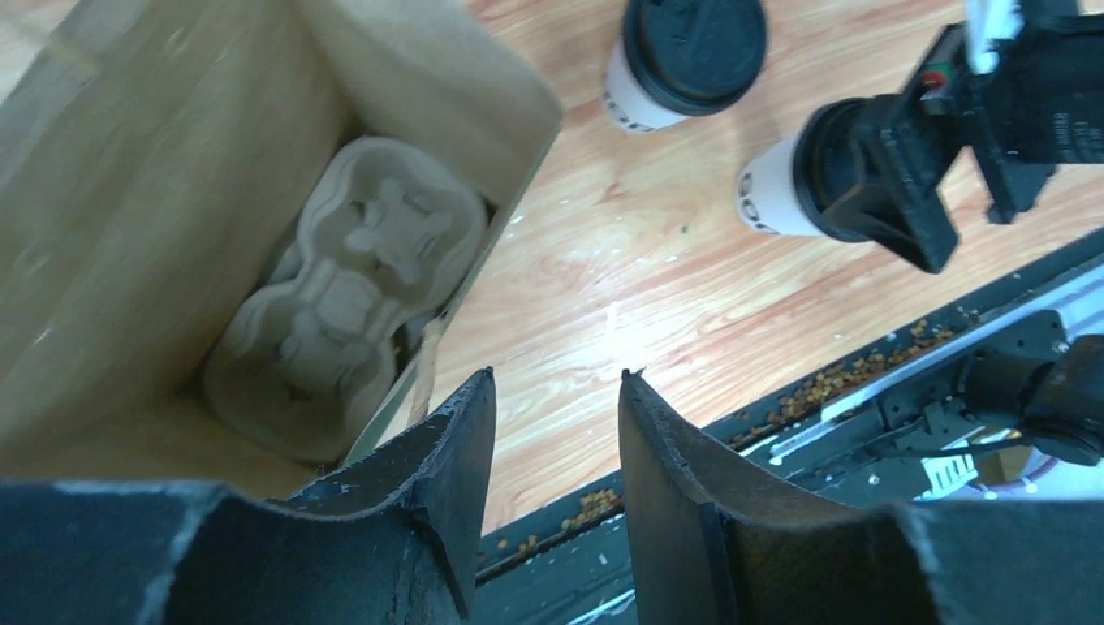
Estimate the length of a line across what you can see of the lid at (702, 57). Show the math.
Actual size: about 8.1 cm
Endpoints: (630, 57), (764, 57)
Size in the image = 764 - 630 = 134 px
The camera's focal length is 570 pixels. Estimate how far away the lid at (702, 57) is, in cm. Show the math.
Distance from the camera = focal length * actual size / size in the image = 570 * 8.1 / 134 = 34.5 cm
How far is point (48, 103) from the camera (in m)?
0.135
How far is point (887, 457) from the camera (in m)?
0.491
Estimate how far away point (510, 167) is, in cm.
25.5
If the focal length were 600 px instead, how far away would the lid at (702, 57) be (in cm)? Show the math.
Distance from the camera = focal length * actual size / size in the image = 600 * 8.1 / 134 = 36.3 cm
